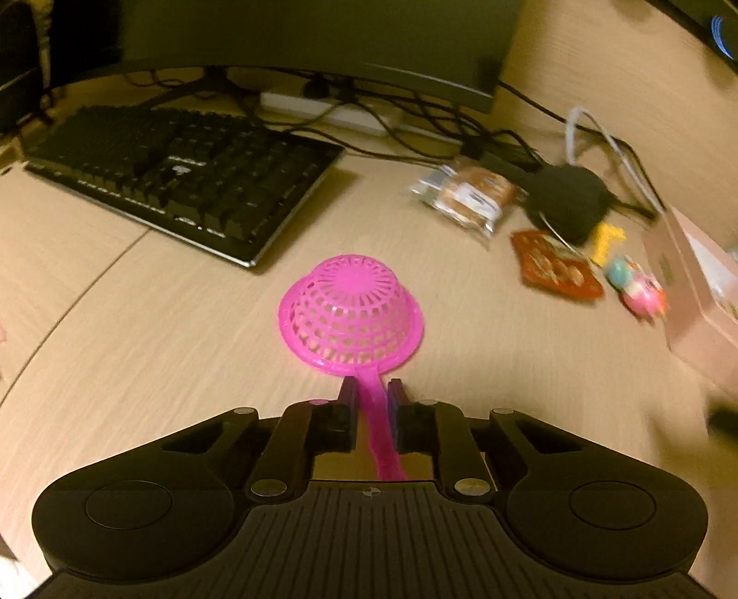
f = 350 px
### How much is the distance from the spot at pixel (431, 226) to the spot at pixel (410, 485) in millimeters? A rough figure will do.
240

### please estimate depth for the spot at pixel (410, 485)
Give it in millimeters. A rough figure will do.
62

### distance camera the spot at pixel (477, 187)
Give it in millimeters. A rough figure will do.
264

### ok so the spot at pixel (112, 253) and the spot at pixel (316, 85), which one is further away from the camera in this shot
spot at pixel (316, 85)

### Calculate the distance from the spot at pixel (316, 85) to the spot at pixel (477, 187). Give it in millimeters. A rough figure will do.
254

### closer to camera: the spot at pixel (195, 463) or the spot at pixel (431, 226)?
spot at pixel (195, 463)

